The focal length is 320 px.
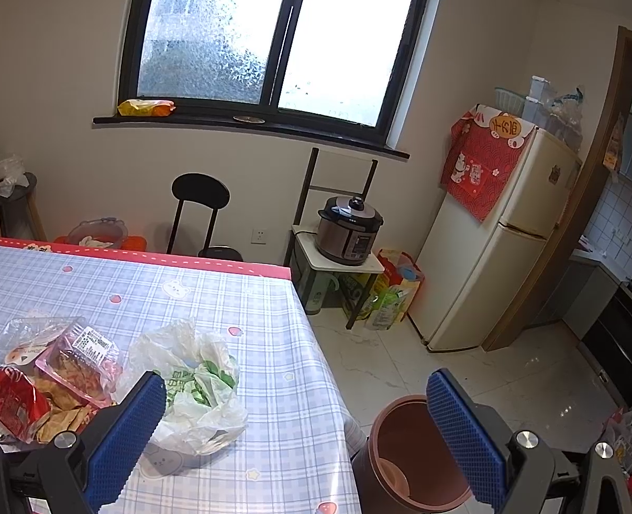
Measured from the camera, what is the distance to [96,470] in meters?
0.054

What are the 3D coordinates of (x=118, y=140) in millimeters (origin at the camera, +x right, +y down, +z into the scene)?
(-865, -538, 1175)

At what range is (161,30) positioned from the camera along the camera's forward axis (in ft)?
3.500

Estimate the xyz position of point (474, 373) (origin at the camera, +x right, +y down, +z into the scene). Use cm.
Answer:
(97.2, 68.2, 169.1)

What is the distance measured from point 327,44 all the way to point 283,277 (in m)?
1.263

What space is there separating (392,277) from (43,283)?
1.657 m

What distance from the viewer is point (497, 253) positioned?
140.5cm

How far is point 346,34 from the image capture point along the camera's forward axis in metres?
1.354

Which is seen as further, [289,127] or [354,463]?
[289,127]

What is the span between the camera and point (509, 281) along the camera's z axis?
5.162 feet

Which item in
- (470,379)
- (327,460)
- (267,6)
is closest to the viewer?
(327,460)

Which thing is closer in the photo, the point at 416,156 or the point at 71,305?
the point at 71,305

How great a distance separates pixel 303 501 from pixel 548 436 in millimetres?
1918

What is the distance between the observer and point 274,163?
150.2 cm

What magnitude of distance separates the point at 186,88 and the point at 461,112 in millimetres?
1450

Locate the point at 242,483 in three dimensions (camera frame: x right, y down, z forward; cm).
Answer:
(-9.8, 31.3, 36.0)

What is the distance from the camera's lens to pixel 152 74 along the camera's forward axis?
1.173 metres

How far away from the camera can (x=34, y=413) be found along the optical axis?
9.80 inches

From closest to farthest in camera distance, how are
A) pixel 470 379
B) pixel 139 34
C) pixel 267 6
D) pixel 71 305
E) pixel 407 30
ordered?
1. pixel 71 305
2. pixel 139 34
3. pixel 267 6
4. pixel 407 30
5. pixel 470 379

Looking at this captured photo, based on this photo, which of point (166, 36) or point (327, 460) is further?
point (166, 36)

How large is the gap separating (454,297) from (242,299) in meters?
1.290

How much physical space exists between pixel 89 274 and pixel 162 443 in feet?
1.647

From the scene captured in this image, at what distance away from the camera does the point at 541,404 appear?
1577 mm
